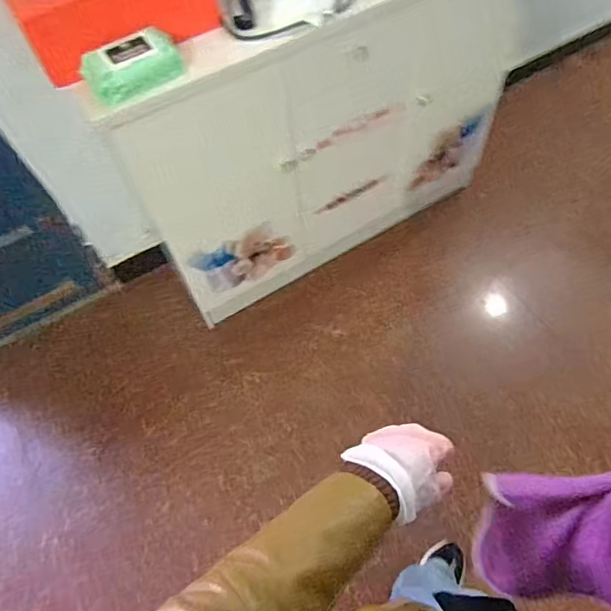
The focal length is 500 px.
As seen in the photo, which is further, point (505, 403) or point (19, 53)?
point (505, 403)

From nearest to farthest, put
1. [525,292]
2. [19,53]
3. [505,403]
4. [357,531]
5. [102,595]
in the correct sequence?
[357,531] → [19,53] → [102,595] → [505,403] → [525,292]

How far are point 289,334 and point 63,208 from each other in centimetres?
74.6

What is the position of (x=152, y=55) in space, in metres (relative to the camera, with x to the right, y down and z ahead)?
(-0.265, -0.437, 0.905)

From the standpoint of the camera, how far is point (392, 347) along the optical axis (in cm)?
162.2

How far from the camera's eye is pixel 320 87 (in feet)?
3.90

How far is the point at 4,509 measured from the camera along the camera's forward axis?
1369mm

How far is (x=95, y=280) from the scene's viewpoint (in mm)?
1653

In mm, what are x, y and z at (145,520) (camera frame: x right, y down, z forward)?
(-426, 579, 1366)

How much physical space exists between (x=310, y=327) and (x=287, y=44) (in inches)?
34.44

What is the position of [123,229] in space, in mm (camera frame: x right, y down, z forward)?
(-544, -228, 1559)

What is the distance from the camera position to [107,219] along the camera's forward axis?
1516mm

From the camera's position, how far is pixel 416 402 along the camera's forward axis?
1.56 m

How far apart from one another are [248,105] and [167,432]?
36.30 inches

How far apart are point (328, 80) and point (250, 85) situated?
0.676 ft

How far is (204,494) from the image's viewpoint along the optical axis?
140.8 cm

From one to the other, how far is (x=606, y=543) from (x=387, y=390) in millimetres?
1103

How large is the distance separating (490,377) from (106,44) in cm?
138.5

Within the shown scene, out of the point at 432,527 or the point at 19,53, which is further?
the point at 432,527

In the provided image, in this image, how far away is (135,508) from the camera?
54.27 inches

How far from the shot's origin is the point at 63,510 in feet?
4.53

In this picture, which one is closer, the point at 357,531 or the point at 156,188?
the point at 357,531

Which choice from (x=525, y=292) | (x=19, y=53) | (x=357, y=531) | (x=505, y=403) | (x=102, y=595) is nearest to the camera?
(x=357, y=531)
